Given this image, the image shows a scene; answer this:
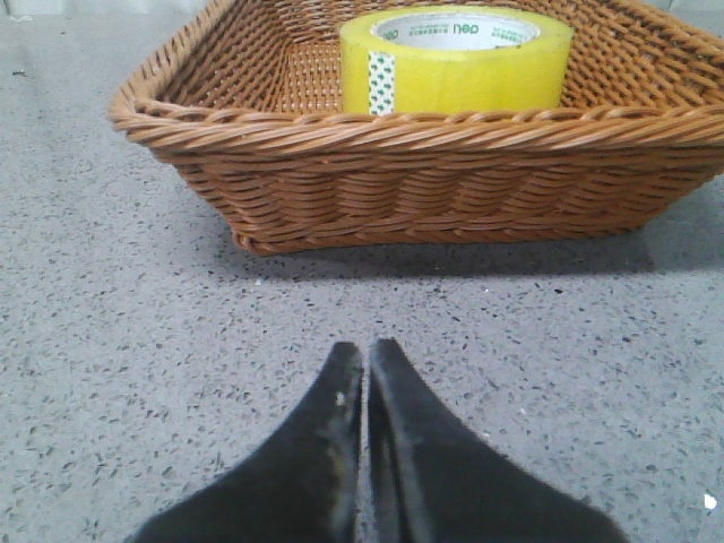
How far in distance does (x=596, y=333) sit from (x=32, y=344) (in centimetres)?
19.4

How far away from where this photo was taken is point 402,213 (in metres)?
0.214

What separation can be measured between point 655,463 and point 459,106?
15.4 centimetres

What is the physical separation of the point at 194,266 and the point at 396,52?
12.5 centimetres

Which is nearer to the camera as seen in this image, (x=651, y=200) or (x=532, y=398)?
(x=532, y=398)

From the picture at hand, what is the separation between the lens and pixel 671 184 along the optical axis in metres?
0.202

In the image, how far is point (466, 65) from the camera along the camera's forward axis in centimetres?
23.3

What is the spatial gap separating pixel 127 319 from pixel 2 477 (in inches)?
2.53

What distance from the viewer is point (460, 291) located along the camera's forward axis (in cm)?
21.3

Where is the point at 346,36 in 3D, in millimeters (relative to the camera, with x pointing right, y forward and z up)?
(-8, 269, 102)

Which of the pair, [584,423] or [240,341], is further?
[240,341]

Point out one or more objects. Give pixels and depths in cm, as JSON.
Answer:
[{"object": "tape", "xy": [456, 62], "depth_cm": 23.3}, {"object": "speckled table", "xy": [137, 372], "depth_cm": 18.2}]

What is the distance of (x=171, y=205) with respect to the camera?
0.884 ft

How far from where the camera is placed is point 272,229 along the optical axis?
218mm

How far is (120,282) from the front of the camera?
0.726 feet

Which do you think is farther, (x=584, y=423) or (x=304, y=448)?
(x=584, y=423)

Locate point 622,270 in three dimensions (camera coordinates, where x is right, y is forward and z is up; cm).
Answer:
(10.3, 22.2, -0.9)

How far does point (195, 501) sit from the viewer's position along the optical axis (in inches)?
2.25
